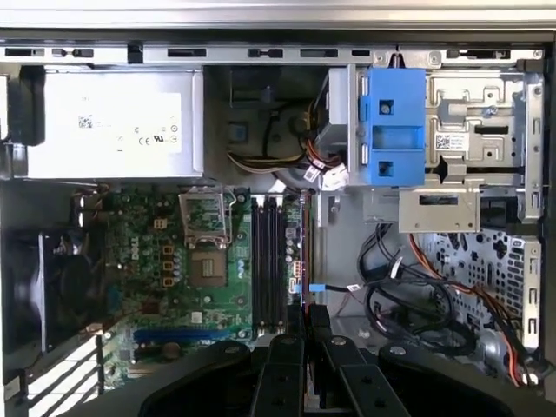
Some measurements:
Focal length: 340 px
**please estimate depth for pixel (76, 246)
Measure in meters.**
0.297 meters or so.

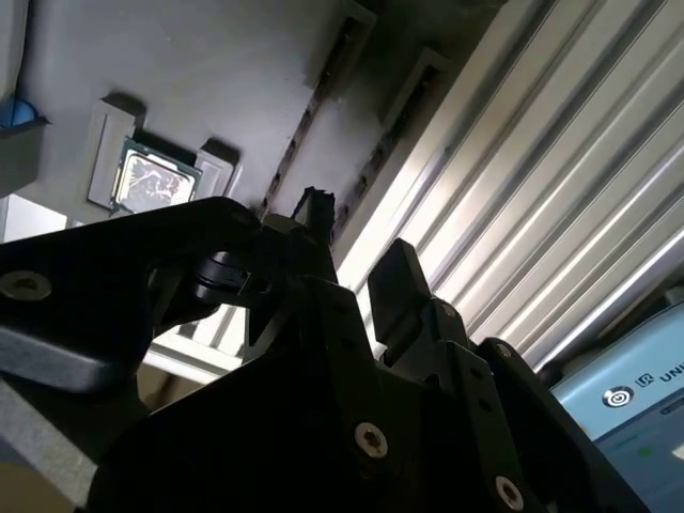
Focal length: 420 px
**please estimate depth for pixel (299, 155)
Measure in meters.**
0.207 meters or so.

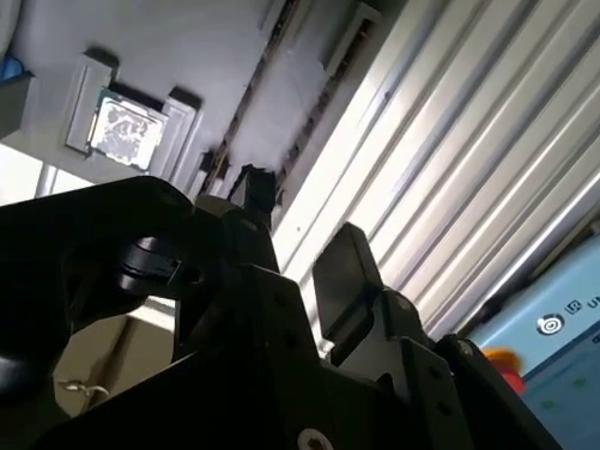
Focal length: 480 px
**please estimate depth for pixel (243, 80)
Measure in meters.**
0.257 meters or so.

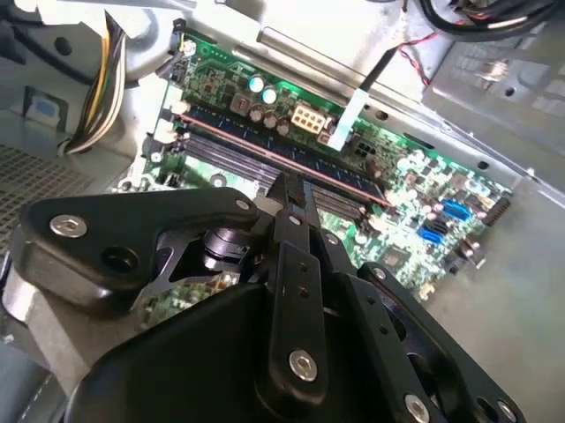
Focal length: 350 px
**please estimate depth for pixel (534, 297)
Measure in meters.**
0.204 meters or so.

